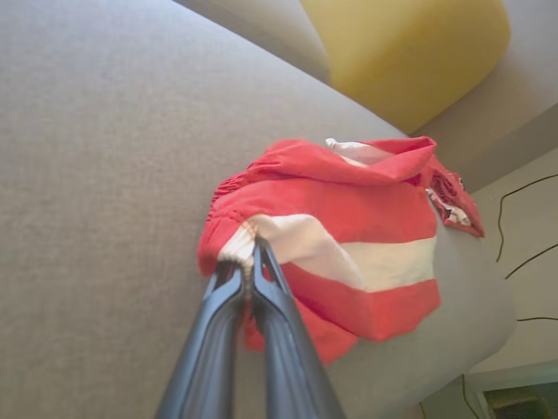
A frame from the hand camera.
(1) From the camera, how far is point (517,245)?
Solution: 897 mm.
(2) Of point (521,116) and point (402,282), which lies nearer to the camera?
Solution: Point (402,282).
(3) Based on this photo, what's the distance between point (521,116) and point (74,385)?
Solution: 1012 mm.
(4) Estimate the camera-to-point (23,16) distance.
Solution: 176 mm.
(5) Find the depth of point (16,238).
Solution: 115 mm.
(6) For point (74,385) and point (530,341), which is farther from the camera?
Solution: Point (530,341).
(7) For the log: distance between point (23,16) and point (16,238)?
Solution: 171 mm.
